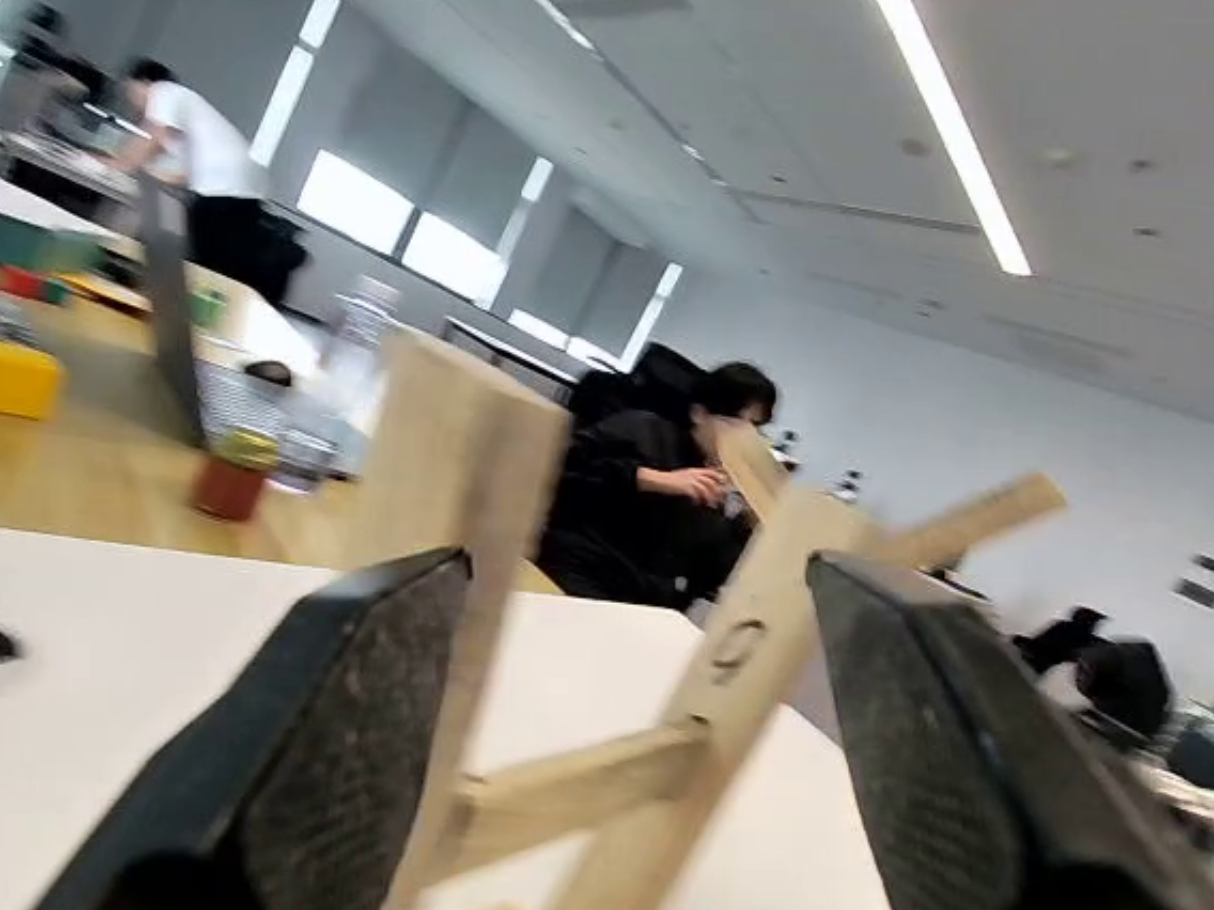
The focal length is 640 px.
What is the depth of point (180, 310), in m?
0.631
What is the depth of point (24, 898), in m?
0.209
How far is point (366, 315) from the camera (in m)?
0.632
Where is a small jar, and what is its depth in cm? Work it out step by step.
Pixel: (229, 485)
Opposite edges: (215, 515), (256, 430)
Size in pixels = sqrt((256 - 215)^2 + (515 - 430)^2) = 94 px
Actual size: about 7.3 cm
Depth = focal length * actual size / size in pixels = 640 * 7.3 / 94 = 49.7 cm
